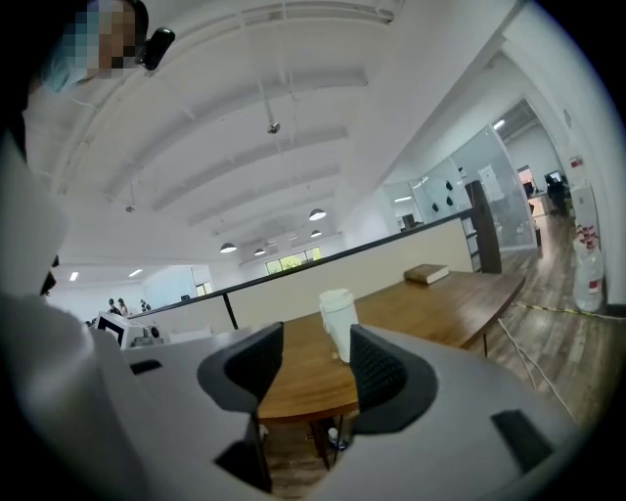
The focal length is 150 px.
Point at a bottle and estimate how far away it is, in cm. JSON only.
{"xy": [339, 322], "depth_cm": 31.3}
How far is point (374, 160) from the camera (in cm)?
251.0
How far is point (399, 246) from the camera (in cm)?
84.3
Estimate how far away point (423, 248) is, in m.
0.844
